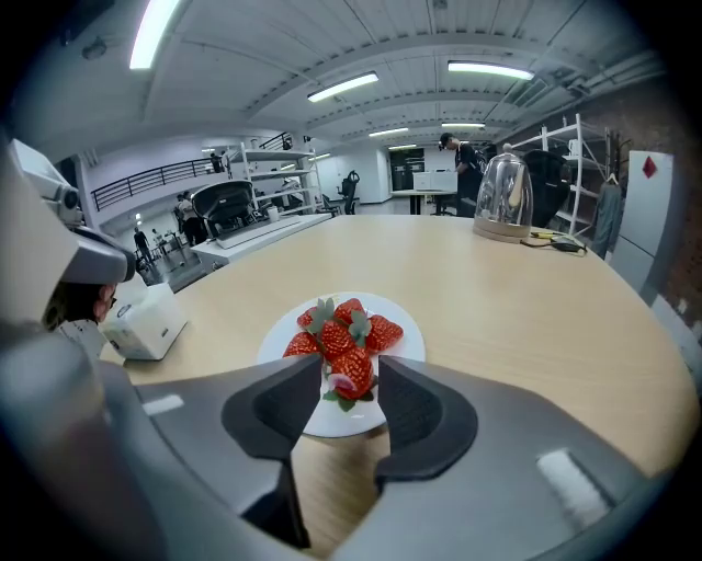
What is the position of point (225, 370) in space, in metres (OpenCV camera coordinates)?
(-0.128, 0.099, 0.131)

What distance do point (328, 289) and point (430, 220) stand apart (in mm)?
469

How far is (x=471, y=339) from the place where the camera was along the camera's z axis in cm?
13.2

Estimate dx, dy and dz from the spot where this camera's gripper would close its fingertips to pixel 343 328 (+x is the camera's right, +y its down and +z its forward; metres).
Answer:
(0.001, -0.007, 0.031)

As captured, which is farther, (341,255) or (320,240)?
(320,240)

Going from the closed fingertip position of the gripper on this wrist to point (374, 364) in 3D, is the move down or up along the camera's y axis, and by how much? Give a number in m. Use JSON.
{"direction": "down", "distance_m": 0.022}

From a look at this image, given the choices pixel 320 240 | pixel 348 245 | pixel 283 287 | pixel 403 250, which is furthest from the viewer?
pixel 320 240

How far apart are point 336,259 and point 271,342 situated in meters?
0.218

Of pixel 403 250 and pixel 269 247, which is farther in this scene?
pixel 269 247

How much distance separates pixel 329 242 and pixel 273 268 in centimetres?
16.8

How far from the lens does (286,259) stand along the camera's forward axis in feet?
1.249

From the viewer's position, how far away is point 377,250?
0.351m

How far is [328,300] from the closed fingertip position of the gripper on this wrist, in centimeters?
6.3

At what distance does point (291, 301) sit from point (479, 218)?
477 mm

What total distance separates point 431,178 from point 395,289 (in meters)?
2.359

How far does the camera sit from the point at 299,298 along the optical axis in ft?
0.761

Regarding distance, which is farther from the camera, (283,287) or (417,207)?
(417,207)

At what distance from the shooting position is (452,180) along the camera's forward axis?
1.732 metres

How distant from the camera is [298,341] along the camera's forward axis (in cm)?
12.4

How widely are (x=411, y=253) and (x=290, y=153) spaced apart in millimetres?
3846

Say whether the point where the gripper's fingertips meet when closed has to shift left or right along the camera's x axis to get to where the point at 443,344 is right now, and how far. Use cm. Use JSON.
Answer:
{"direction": "right", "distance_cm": 9.2}

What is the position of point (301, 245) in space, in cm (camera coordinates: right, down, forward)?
(-14.2, -8.1, 45.7)

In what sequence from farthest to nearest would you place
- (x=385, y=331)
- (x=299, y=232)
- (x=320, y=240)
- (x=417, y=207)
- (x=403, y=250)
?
(x=417, y=207)
(x=299, y=232)
(x=320, y=240)
(x=403, y=250)
(x=385, y=331)

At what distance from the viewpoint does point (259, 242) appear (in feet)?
1.836

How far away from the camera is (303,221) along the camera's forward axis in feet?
2.548

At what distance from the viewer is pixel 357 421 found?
0.085 meters

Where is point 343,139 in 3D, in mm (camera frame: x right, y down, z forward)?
(-237, -4360, 4494)
